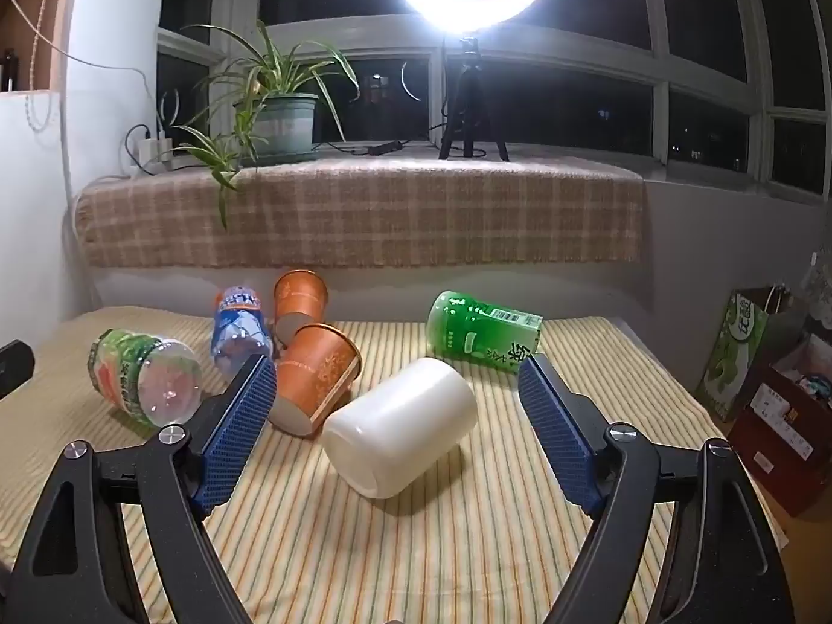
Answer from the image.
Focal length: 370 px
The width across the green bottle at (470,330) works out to 2.5 inches.
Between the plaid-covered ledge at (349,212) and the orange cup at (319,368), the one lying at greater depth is the plaid-covered ledge.
